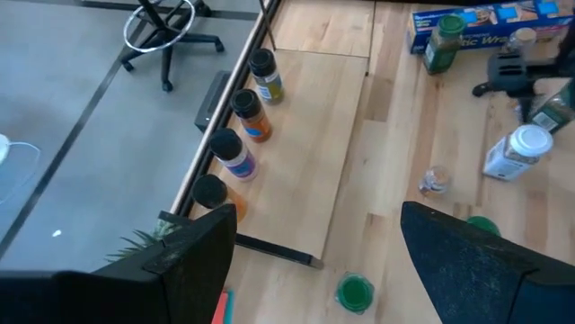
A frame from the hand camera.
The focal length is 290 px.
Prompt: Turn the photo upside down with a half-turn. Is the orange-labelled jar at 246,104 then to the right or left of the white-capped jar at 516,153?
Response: right

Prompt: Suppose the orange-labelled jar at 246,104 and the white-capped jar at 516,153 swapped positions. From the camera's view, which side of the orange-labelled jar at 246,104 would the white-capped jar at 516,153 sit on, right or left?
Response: left

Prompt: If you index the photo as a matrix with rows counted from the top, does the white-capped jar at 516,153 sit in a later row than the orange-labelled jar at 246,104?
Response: yes

